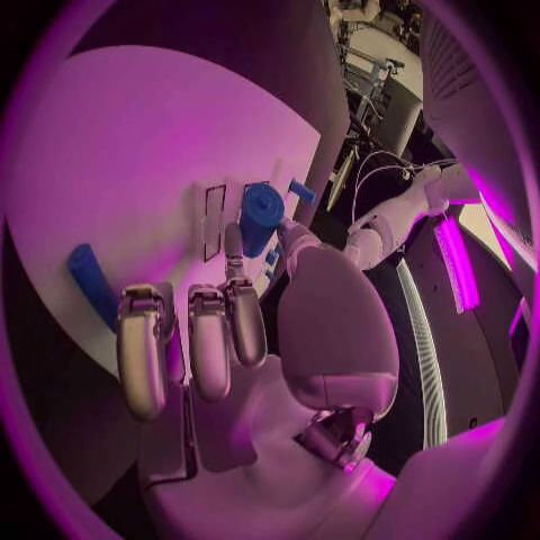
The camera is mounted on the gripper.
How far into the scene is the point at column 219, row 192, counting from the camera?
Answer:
10.2 cm.
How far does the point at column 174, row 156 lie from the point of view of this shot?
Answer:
7.1 cm.
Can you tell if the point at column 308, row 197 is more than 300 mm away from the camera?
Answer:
No.
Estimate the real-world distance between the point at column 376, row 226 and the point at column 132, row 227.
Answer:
46.2 cm.
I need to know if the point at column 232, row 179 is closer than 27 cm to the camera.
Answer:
Yes.
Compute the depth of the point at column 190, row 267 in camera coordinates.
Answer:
13.0 cm.
